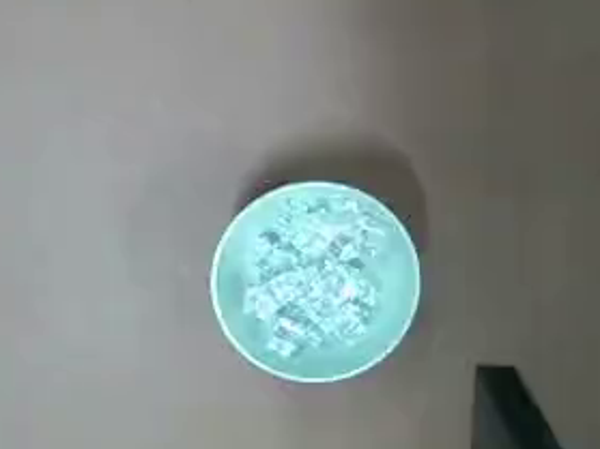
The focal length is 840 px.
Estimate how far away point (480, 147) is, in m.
0.581
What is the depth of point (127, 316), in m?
0.594
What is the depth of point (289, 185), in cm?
58.4
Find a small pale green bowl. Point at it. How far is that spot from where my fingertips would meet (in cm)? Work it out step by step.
Where the fingertips would meet: pixel (232, 377), depth ≈ 15.6 cm
Small pale green bowl: pixel (394, 271), depth ≈ 56.2 cm
Ahead = object depth - fingertip depth = 56.2 - 15.6 = 40.6 cm
Right of the fingertips ≈ 8.7 cm
Down from the fingertips ≈ 6.1 cm
Distance = √(ahead² + right² + down²) = √(40.6² + 8.7² + 6.1²) = 42.0 cm
